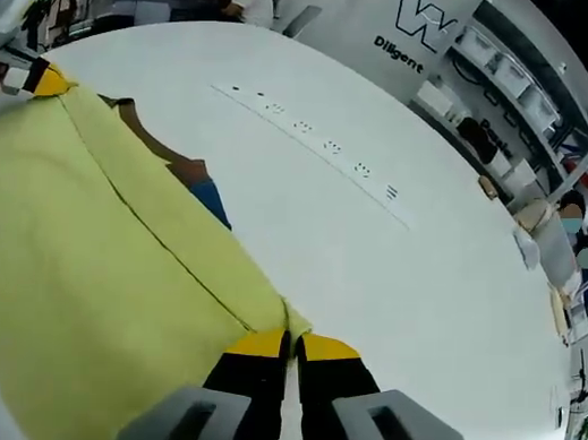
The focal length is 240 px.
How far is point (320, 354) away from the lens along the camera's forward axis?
0.280ft

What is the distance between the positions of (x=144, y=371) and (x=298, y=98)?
0.350m

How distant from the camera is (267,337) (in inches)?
3.84

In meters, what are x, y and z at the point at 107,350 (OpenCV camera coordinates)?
(-0.086, 0.061, 0.073)

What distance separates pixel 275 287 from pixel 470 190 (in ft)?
1.786

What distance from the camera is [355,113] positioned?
0.371 m

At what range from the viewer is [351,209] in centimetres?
20.7

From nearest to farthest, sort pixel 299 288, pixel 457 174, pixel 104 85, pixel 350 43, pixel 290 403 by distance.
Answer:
pixel 290 403 → pixel 299 288 → pixel 104 85 → pixel 457 174 → pixel 350 43

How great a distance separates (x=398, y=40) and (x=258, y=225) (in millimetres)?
2468

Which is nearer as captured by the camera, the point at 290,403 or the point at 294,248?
the point at 290,403

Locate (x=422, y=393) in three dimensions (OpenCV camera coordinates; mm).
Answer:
(97, 128, 124)

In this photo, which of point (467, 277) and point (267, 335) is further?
point (467, 277)

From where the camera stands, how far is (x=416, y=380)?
12.9cm

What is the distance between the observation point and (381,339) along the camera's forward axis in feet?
0.462

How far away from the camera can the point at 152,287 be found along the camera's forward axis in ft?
0.336

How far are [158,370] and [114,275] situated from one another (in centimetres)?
5.2

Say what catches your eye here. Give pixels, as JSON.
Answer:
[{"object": "garment", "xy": [67, 268]}]

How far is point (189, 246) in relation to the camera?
122 millimetres
